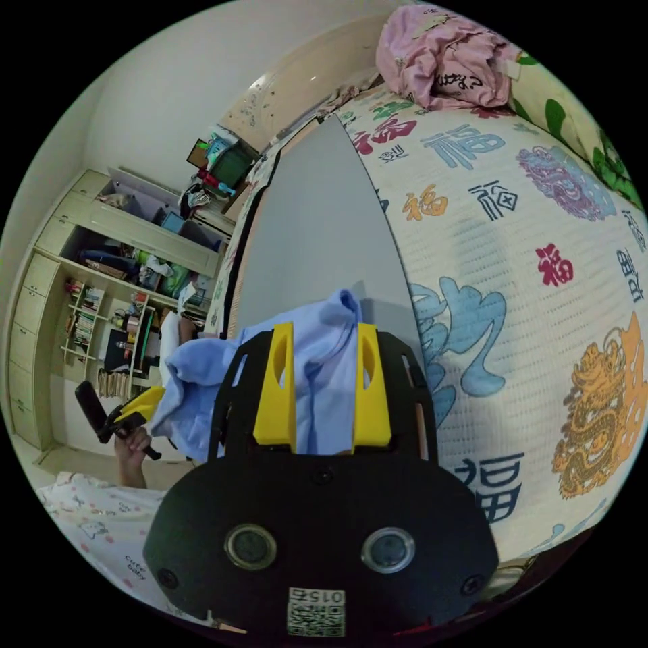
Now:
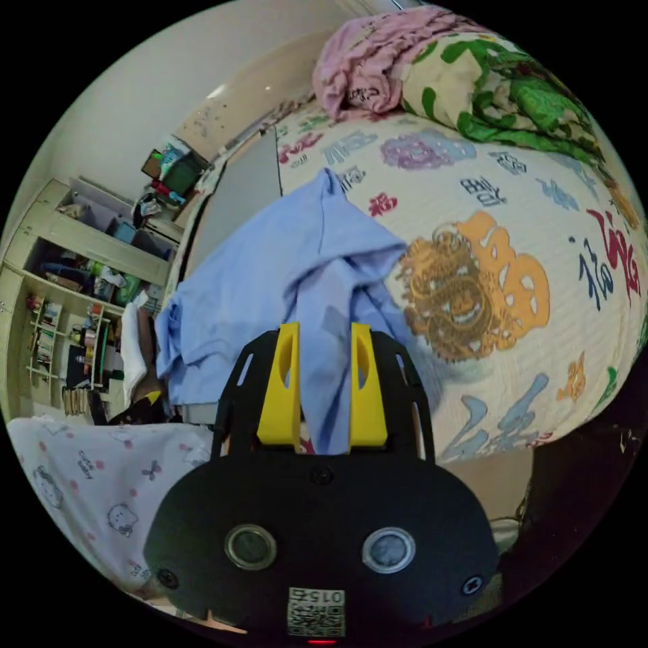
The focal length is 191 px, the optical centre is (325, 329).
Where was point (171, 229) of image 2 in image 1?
[222, 221]
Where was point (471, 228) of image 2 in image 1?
out of view
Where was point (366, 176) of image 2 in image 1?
[520, 203]
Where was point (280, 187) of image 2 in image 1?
[372, 185]
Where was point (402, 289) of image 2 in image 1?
[564, 417]
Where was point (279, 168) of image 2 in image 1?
[362, 159]
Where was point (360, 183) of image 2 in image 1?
[513, 212]
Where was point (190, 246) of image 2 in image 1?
[242, 248]
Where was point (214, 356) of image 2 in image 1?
hidden
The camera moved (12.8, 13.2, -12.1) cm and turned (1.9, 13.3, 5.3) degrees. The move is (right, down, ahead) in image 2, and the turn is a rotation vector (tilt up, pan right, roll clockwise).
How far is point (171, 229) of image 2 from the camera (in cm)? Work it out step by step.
Same point in image 1: (222, 221)
Lens distortion: too large to triangulate
Estimated depth ≈ 181.9 cm
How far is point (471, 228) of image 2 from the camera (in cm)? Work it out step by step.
Same point in image 1: out of view, so can't triangulate
Estimated depth ≈ 21.2 cm
